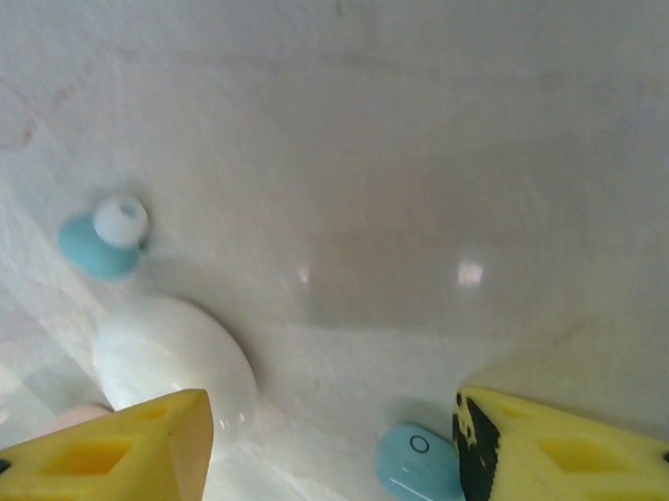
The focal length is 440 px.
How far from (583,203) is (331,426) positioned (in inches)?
3.24

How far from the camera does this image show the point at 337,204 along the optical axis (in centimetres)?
8.4

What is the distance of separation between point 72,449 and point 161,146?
6.3 cm

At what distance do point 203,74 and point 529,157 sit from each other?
62 millimetres

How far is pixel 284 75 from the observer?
7.7cm

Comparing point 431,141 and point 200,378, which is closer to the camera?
point 431,141

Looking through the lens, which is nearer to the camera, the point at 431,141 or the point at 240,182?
the point at 431,141

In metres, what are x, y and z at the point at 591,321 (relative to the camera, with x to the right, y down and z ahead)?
(0.042, 0.012, 0.073)

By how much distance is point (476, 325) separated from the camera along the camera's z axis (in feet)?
0.271

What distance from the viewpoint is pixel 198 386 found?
0.338 ft

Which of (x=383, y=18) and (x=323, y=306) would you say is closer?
(x=383, y=18)

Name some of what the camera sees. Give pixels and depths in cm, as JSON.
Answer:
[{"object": "pale blue earbud", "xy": [417, 469], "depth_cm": 9.6}, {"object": "counter", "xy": [421, 145], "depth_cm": 7.2}]

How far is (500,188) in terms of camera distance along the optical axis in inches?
2.74

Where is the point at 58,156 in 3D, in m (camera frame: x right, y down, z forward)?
(-0.075, -0.026, 0.117)

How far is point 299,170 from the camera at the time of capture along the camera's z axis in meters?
0.085

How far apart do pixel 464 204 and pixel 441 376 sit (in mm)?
38

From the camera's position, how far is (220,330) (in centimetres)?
11.1

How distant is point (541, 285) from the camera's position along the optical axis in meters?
0.074
